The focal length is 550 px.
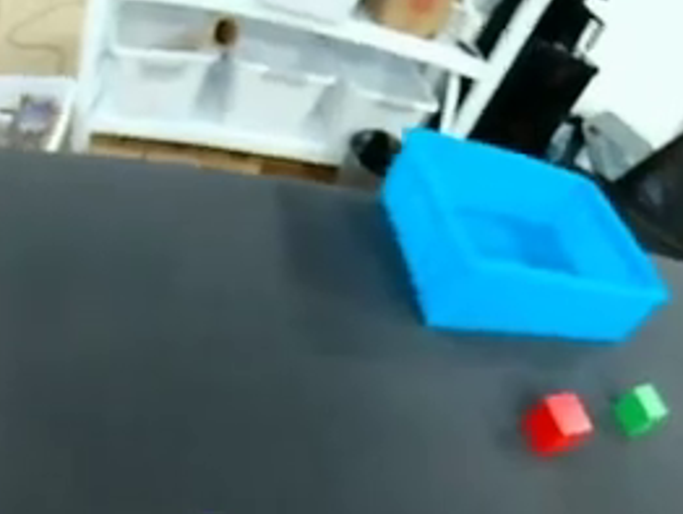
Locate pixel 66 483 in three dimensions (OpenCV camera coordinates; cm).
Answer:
(-13.9, 10.4, 22.9)

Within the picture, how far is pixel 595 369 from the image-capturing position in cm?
43.3

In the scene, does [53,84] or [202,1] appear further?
[53,84]

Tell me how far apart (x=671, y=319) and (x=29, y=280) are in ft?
2.059

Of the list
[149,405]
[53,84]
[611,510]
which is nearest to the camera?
[149,405]

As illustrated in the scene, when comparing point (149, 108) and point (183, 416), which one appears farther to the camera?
point (149, 108)

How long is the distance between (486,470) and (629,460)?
0.471 feet

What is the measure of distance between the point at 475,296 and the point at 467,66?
4.241ft

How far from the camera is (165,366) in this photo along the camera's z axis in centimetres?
29.8

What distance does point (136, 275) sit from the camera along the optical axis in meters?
0.337

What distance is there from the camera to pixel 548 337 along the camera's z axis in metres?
0.439

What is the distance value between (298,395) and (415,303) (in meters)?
0.133

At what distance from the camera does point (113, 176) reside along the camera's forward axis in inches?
15.55

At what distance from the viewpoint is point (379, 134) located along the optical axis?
5.247 ft

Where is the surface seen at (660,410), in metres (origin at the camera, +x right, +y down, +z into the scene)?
(0.257, 0.120, 0.379)

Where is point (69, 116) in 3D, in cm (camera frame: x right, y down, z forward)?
(-75.2, -40.1, 134.9)

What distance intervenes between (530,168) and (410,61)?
138.8 cm

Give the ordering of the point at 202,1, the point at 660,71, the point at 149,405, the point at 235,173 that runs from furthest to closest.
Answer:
1. the point at 660,71
2. the point at 202,1
3. the point at 235,173
4. the point at 149,405

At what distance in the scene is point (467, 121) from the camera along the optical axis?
5.389 ft

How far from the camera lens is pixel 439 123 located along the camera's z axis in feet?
5.896

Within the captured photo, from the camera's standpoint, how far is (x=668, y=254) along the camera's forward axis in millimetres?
1362

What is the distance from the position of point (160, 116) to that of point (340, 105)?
0.512 metres

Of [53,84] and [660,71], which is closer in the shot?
[53,84]
